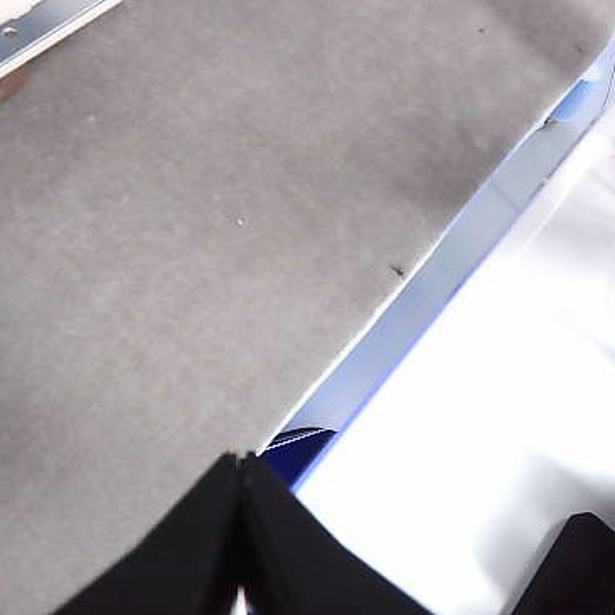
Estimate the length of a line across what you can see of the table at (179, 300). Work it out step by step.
Actual span: about 23.3 cm
Endpoints: (1, 104), (283, 415)
Apparent span = sqrt((283 - 1)^2 + (415 - 104)^2) = 420 px
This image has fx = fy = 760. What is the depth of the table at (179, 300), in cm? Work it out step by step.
Depth = focal length * actual span / apparent span = 760 * 23.3 / 420 = 42.2 cm
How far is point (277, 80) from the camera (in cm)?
48.3
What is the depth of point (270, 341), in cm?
42.2
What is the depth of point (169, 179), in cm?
44.0
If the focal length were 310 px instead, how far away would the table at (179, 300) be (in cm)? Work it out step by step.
Depth = focal length * actual span / apparent span = 310 * 23.3 / 420 = 17.2 cm
